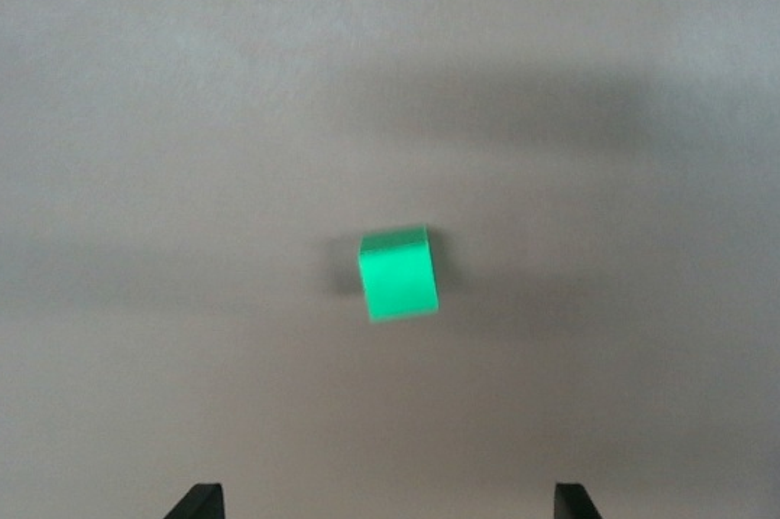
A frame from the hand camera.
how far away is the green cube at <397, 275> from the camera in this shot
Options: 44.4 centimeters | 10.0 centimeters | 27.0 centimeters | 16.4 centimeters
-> 27.0 centimeters
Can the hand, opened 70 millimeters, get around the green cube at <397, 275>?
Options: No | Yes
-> Yes
